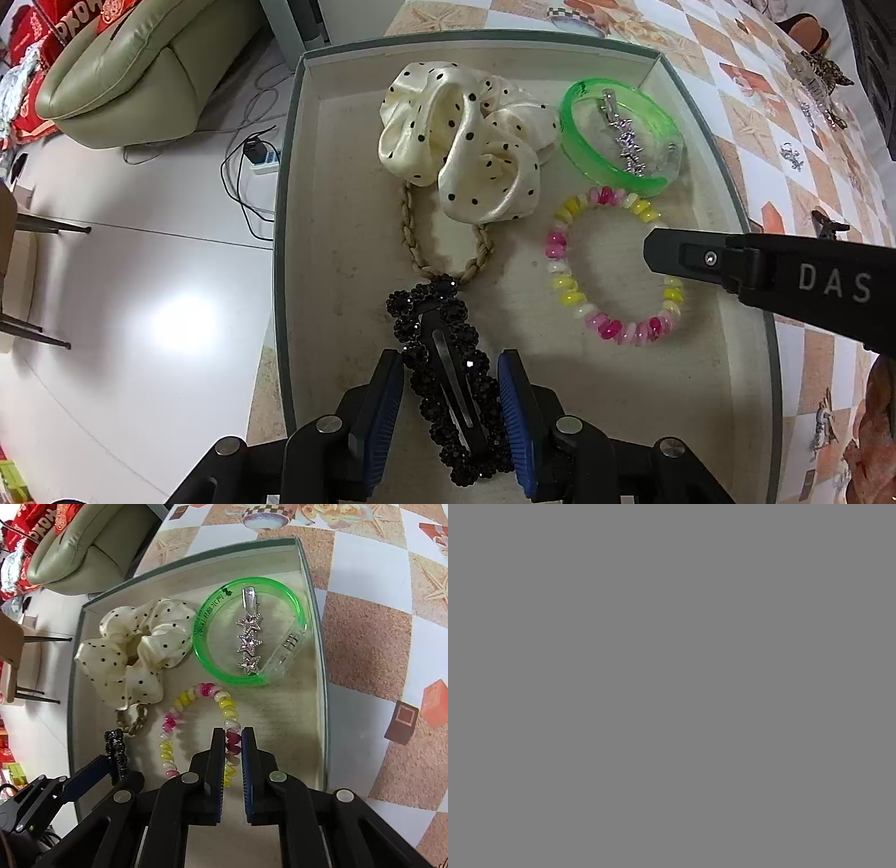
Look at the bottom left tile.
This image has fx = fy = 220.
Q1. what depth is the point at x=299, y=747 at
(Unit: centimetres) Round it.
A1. 13cm.

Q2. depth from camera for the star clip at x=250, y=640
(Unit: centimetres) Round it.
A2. 14cm.

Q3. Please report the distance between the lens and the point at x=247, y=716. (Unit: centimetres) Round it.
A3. 14cm.

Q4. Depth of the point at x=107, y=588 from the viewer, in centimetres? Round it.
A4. 88cm.

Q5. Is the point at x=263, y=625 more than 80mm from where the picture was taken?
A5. Yes.

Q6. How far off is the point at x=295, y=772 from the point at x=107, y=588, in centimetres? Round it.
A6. 110cm.

